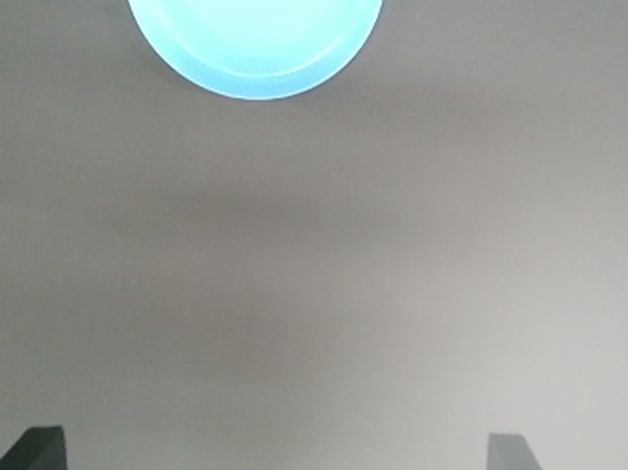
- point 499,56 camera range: 0.54 meters
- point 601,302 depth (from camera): 0.62 meters
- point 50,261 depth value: 0.59 meters
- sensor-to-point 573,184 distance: 0.58 meters
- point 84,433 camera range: 0.65 meters
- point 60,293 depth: 0.60 meters
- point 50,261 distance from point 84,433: 0.17 meters
